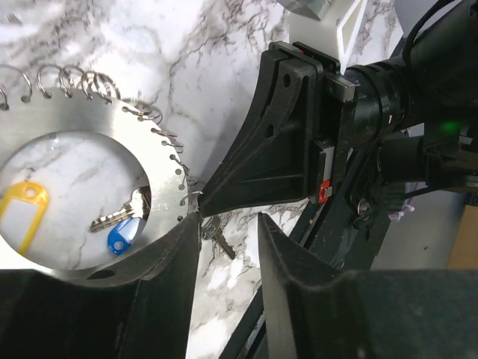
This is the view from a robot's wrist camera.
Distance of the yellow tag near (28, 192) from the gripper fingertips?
125 millimetres
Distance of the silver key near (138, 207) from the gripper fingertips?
96 millimetres
